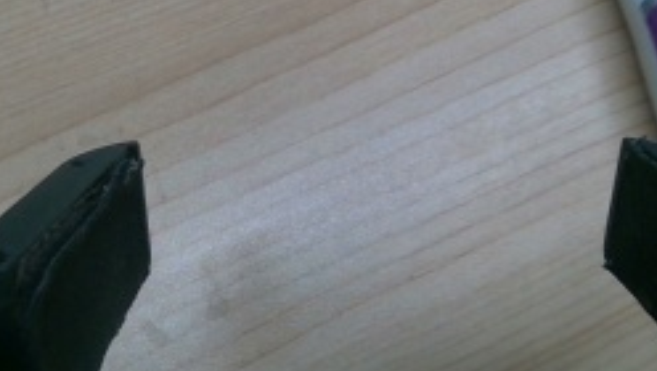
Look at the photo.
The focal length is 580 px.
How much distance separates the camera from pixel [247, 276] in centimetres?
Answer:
Roughly 14.3cm.
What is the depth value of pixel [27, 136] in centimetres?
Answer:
Roughly 15.4cm.
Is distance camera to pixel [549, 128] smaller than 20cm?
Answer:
Yes.
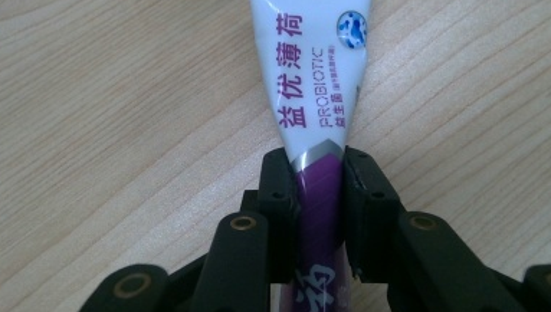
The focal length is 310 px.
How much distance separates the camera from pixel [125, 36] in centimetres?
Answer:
Roughly 13.4cm.
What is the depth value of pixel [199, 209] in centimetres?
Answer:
Roughly 12.4cm.
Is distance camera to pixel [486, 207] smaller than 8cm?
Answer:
No.
